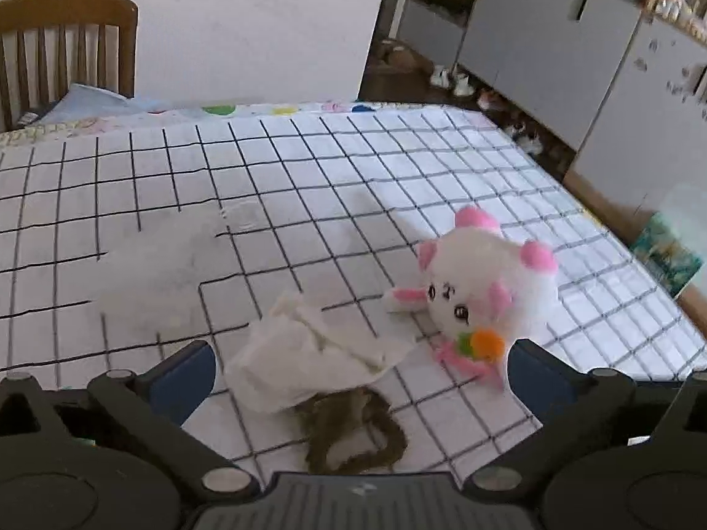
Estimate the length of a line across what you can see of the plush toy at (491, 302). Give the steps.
Actual size ≈ 11.4 cm
Endpoints: (418, 250), (540, 337)
Apparent size = √((540 − 418)² + (337 − 250)²) = 150 px
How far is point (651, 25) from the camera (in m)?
1.57
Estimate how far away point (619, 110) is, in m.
1.83
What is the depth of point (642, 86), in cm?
169.4
